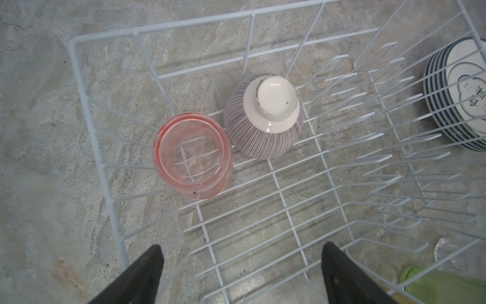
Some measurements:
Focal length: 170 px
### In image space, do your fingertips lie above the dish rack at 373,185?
no

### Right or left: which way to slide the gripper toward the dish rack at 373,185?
right

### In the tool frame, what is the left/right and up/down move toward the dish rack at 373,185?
23.1 cm to the right / 8.3 cm down

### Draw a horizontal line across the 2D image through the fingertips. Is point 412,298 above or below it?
below

